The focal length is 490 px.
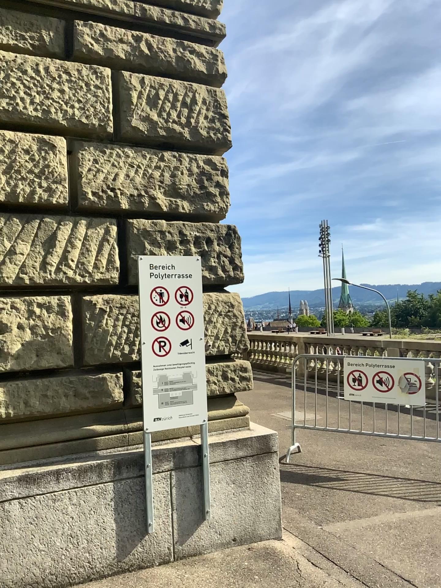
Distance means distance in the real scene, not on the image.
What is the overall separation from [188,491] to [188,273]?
1.40 metres

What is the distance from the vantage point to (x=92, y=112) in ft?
10.6

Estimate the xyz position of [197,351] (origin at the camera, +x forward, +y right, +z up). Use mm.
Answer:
(3186, -143, -415)

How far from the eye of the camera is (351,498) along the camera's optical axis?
162 inches

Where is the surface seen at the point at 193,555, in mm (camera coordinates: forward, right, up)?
(3164, -172, -1731)

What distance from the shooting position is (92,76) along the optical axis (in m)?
3.23

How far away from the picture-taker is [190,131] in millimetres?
3502

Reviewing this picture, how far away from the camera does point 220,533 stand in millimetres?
3232

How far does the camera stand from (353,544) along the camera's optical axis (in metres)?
3.31

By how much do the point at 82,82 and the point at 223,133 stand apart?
1.02m

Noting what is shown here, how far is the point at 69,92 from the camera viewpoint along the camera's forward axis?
317 centimetres

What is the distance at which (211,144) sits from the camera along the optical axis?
3574 millimetres

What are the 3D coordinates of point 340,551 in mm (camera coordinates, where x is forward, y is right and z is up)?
(3227, 792, -1735)

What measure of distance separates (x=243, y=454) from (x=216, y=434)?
23 centimetres

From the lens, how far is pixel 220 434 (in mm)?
3389
